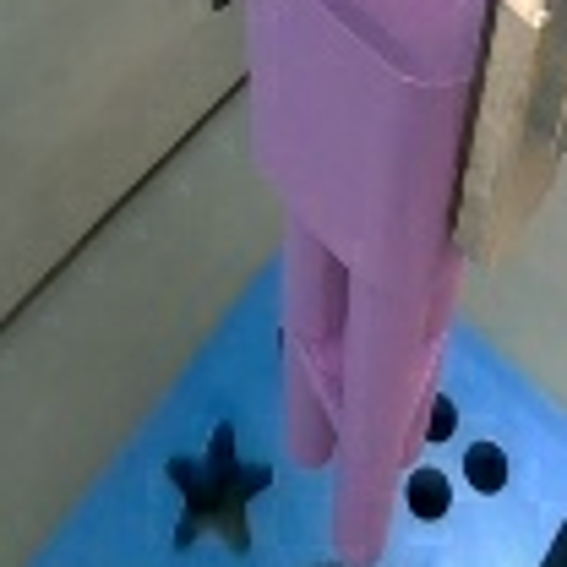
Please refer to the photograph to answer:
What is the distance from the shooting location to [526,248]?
0.457 metres

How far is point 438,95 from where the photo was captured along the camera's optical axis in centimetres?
12.7

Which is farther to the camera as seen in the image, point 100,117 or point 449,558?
point 100,117

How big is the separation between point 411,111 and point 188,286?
1.101ft

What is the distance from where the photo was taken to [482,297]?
0.446 metres

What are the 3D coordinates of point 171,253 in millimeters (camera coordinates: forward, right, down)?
(466, -60, -13)

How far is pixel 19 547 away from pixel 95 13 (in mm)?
193

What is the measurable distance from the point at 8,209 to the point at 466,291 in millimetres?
234

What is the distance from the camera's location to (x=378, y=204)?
14.7 centimetres

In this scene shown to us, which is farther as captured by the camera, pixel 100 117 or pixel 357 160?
pixel 100 117

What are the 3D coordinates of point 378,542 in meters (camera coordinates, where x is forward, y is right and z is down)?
(0.247, 0.028, 0.056)

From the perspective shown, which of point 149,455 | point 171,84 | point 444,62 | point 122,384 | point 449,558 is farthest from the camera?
point 171,84

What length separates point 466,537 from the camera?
344 millimetres

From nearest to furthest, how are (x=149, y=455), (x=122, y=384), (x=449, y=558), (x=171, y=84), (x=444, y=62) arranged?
(x=444, y=62)
(x=449, y=558)
(x=149, y=455)
(x=122, y=384)
(x=171, y=84)

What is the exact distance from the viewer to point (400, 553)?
0.343 meters

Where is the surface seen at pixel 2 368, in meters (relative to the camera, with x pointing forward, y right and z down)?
(0.442, -0.144, 0.032)

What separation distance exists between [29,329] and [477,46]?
0.365 meters

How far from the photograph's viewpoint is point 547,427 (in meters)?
0.361

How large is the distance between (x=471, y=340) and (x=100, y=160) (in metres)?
0.208

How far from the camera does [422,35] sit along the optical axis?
128 mm

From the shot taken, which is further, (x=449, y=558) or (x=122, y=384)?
(x=122, y=384)

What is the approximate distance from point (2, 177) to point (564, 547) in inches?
11.24

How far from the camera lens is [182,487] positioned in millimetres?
379
